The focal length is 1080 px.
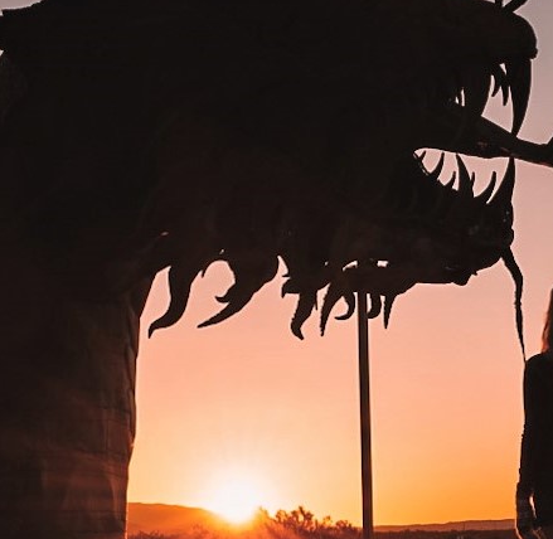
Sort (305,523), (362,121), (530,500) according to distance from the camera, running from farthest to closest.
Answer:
(305,523) → (362,121) → (530,500)

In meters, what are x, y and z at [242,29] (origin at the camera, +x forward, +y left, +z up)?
(7.08, 0.22, 1.58)

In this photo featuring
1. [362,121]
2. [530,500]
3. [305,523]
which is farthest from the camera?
[305,523]

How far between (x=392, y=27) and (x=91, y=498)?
4052 millimetres

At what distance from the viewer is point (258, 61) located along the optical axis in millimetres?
7064

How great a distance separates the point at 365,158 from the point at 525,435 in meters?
2.27

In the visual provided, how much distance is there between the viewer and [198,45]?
718 cm

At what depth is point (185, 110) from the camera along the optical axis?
7.24 meters

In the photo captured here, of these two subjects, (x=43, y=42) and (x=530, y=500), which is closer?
(x=530, y=500)

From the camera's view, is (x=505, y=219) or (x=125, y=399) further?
(x=125, y=399)

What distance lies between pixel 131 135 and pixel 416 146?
192cm

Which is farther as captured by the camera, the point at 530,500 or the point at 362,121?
the point at 362,121

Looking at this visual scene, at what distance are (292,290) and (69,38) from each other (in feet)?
7.52

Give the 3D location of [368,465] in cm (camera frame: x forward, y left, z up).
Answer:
(813, -68, -145)

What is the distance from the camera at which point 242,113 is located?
711cm

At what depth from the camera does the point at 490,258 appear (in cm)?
729

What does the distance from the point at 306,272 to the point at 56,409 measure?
212 cm

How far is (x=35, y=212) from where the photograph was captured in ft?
24.6

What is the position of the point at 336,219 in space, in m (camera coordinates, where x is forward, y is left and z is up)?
(7.17, -0.40, 0.33)

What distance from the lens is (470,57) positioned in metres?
7.25

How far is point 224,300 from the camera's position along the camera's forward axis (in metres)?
7.46

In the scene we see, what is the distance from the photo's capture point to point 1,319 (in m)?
7.67

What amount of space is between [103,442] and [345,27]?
361cm
